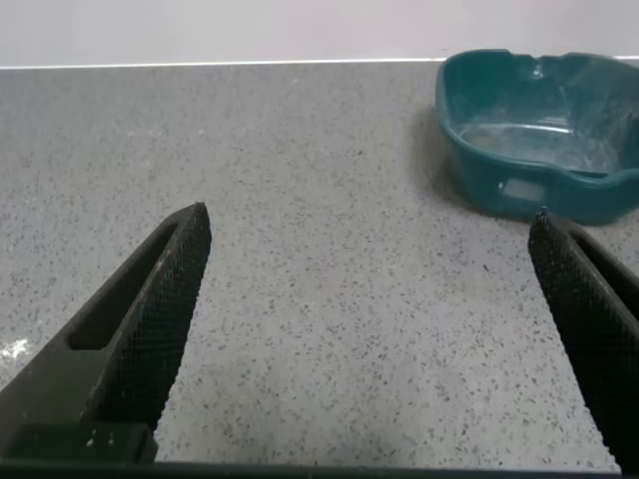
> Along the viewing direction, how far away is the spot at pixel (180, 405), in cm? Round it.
27 cm.
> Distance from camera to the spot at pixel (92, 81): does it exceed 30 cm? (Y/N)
Y.
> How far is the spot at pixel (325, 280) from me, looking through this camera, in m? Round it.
0.34 m.
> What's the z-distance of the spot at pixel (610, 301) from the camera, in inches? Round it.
3 in.
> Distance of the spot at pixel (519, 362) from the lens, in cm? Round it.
28 cm.
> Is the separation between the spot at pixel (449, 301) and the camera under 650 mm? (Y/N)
Y.
